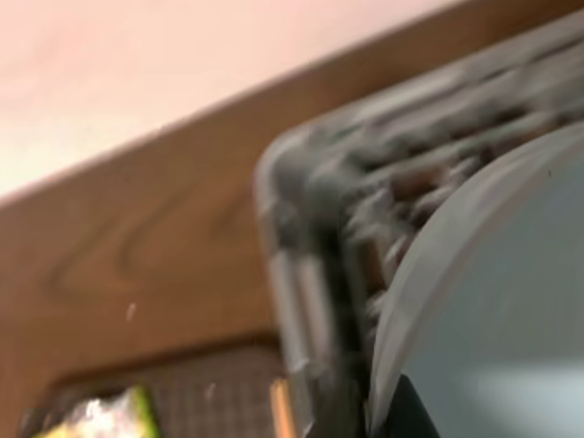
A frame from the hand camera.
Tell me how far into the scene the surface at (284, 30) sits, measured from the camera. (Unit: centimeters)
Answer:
41.8 centimeters
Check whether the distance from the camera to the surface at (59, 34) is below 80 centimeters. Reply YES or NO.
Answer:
YES
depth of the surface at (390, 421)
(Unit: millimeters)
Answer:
74 millimeters
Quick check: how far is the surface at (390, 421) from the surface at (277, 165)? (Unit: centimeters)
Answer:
28.7 centimeters
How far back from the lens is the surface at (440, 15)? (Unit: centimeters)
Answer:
41.8 centimeters
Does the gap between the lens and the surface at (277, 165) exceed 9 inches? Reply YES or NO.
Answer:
YES
